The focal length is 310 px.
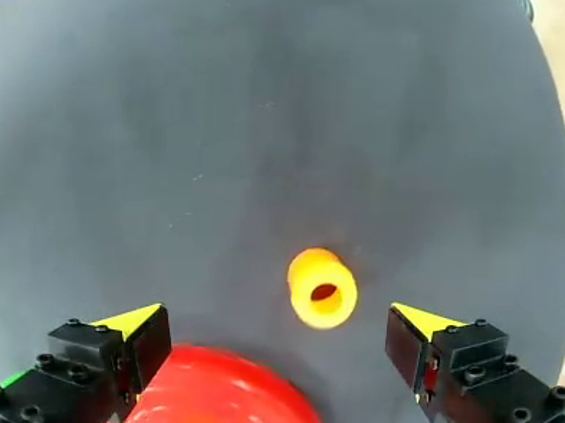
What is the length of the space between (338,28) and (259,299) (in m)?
0.183

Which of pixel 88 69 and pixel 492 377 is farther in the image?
pixel 88 69

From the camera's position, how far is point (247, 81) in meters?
0.179

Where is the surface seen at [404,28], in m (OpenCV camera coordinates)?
(0.086, -0.130, 0.174)

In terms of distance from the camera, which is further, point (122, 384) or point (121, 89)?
point (121, 89)

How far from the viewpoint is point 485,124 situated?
16.7 centimetres

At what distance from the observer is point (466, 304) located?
16.2 centimetres

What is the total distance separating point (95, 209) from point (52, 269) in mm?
65

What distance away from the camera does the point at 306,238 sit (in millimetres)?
171

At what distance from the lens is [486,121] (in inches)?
6.59

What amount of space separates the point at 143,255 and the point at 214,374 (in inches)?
3.33

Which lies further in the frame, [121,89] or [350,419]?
[121,89]

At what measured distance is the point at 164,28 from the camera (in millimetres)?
185

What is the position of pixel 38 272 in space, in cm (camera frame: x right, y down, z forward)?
(-19.3, 5.0, 17.9)

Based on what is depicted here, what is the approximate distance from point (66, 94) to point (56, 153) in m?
0.050

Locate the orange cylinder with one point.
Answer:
(321, 288)

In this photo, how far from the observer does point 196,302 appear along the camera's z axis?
0.564 feet

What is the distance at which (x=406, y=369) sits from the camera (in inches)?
3.24
